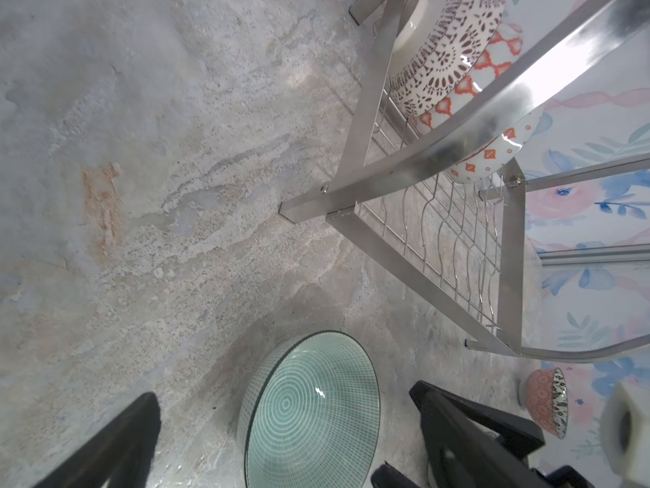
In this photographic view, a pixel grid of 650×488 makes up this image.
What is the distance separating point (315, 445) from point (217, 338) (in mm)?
120

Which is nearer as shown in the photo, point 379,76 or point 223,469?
point 223,469

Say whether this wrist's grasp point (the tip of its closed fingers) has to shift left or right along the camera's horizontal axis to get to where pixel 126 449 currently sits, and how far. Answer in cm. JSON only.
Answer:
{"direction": "left", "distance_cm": 4.2}

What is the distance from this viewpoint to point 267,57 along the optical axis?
245 millimetres

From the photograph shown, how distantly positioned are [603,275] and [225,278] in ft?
3.17

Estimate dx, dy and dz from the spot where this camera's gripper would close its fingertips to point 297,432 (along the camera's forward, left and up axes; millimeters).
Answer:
(133, 12, -96)

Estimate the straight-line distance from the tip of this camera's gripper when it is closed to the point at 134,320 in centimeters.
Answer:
12.3

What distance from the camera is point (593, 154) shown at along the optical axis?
0.57m

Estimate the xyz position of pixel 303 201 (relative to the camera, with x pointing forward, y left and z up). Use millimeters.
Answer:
(212, 18, 31)

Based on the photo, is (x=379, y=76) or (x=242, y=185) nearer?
(x=242, y=185)

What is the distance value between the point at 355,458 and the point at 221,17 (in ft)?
1.13

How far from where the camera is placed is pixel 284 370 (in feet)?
0.71

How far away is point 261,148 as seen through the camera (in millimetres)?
230

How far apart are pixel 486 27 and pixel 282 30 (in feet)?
0.57

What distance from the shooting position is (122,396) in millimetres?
146

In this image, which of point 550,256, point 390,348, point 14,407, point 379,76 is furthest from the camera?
point 550,256

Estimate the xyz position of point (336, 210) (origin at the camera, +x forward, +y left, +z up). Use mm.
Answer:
(209, -7, 23)

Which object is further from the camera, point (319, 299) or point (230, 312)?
point (319, 299)

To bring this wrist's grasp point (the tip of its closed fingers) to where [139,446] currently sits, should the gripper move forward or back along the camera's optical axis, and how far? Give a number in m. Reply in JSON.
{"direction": "back", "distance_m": 0.019}

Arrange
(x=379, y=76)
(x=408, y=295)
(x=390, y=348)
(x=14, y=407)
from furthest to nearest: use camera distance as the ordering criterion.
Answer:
(x=408, y=295)
(x=390, y=348)
(x=379, y=76)
(x=14, y=407)

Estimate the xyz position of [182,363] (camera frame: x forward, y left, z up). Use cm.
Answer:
(17.1, 9.5, -7.5)

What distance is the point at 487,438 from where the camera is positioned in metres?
0.08

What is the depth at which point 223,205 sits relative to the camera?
202 millimetres

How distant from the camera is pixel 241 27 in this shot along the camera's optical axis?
0.23 meters

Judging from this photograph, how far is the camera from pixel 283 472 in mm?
203

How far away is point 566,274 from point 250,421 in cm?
97.2

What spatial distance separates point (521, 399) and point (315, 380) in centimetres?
56.0
